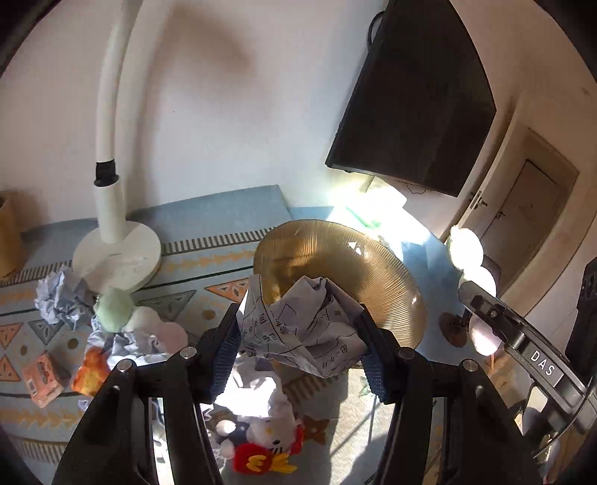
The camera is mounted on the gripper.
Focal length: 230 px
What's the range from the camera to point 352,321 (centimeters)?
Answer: Around 10.0 centimeters.
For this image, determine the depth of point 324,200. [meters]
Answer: The depth is 0.610 meters.
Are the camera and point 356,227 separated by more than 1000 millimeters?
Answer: no
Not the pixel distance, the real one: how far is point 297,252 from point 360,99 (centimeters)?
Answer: That's roughly 28.9 centimeters.
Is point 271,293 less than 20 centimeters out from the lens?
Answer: no
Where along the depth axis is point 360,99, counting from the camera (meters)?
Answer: That's 0.320 meters.
